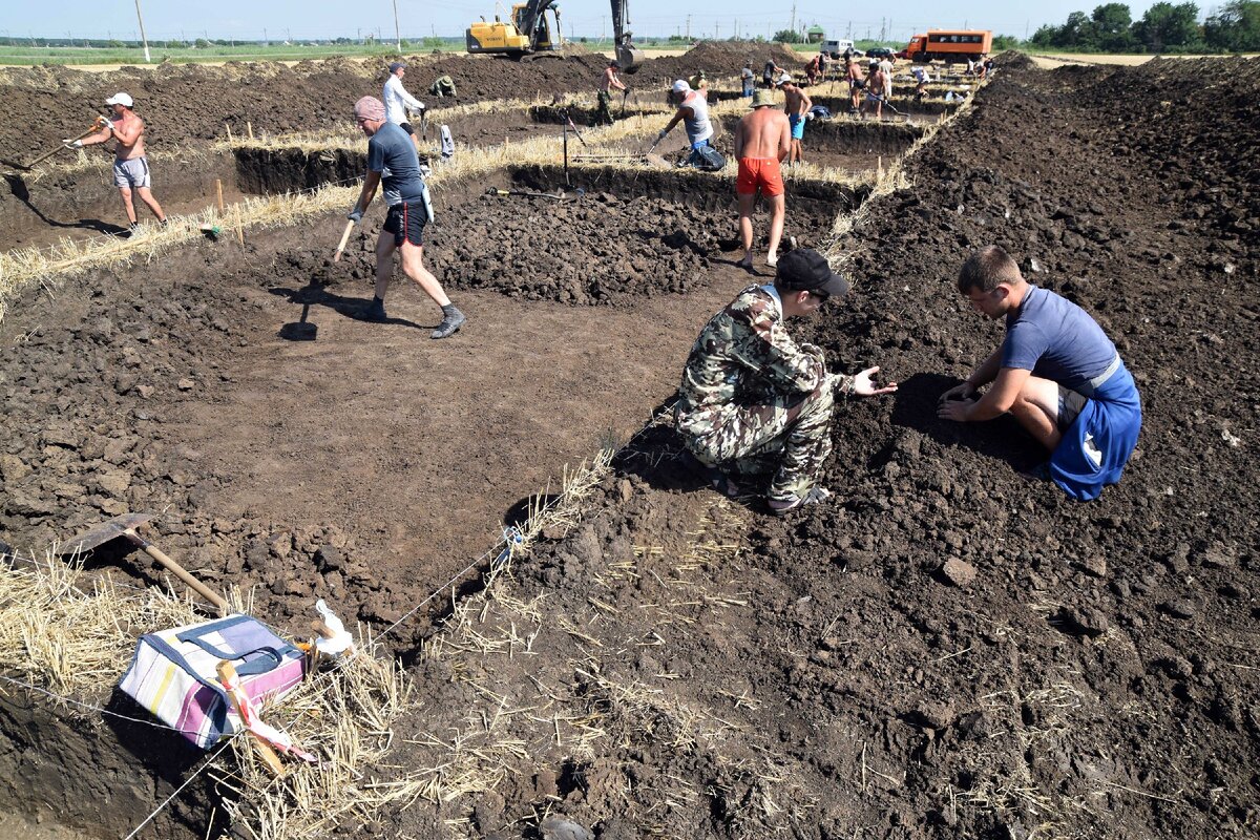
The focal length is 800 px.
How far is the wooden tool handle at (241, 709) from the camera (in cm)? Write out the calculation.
Endpoints: (220, 661), (277, 775)
Real size ≈ 42.3 cm
Apparent size = √((277 - 220)² + (775 - 661)²) = 127 px
Distance from the camera = focal length × real size / apparent size = 800 × 42.3 / 127 = 266.5 cm
